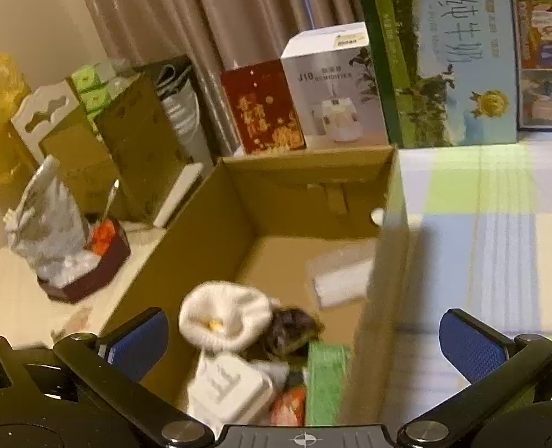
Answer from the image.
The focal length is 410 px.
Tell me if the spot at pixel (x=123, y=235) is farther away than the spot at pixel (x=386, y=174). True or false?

True.

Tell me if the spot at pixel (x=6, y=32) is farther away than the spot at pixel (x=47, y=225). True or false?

True.

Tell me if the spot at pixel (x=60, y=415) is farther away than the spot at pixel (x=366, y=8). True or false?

False.

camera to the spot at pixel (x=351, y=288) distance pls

44.4 centimetres.

